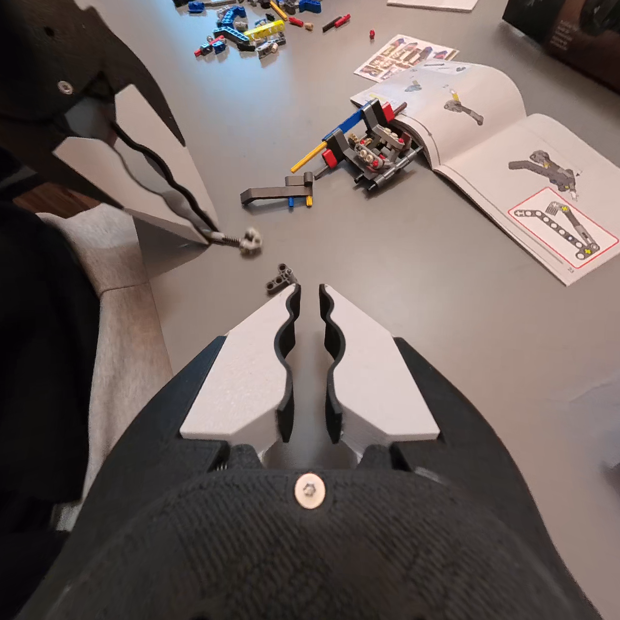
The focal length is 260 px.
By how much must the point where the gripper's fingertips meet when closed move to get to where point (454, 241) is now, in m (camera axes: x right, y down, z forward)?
(0.111, -0.038, 0.047)

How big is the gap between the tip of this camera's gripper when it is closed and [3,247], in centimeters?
27.7

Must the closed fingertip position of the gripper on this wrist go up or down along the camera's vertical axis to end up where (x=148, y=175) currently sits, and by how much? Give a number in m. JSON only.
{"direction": "up", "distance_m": 0.126}

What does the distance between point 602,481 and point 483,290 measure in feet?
0.389

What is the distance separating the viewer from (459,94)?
0.230 metres

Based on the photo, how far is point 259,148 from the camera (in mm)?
267

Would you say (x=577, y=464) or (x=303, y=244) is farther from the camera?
(x=303, y=244)

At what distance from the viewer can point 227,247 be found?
8.87 inches

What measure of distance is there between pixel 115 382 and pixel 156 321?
0.232 ft

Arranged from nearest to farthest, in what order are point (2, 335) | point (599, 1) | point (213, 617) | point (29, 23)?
point (213, 617) → point (29, 23) → point (2, 335) → point (599, 1)

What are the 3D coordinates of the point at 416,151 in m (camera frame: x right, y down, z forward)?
(0.087, -0.131, 0.214)

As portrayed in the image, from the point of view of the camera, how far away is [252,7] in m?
0.379

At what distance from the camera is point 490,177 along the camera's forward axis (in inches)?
8.35

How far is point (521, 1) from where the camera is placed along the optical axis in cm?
26.4

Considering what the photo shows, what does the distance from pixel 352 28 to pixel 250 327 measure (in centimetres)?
43.2

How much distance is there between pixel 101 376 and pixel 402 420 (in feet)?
0.944

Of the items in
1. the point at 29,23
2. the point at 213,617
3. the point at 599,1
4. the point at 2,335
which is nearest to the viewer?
the point at 213,617

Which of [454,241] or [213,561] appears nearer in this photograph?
[213,561]

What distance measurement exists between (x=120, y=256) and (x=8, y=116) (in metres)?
0.198

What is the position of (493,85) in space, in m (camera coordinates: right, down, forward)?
(0.162, -0.199, 0.230)

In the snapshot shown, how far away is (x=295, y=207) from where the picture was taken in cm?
23.2

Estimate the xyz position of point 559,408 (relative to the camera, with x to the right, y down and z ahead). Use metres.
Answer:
(0.145, 0.057, 0.151)

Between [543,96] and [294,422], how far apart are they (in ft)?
1.186

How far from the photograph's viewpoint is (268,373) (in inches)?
3.13

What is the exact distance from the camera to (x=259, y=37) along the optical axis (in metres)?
0.344

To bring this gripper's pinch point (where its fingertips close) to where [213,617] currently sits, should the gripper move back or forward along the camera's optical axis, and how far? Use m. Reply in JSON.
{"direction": "back", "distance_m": 0.116}
